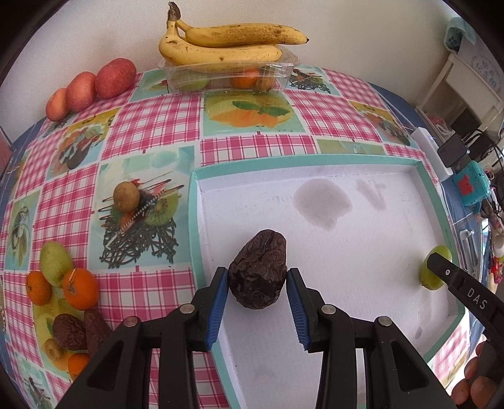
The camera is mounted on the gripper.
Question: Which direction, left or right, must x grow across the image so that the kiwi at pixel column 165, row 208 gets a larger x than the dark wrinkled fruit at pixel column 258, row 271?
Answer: left

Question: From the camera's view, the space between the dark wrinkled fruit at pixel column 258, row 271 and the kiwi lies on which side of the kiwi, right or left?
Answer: right

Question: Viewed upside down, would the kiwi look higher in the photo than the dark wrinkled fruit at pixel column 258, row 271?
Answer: no

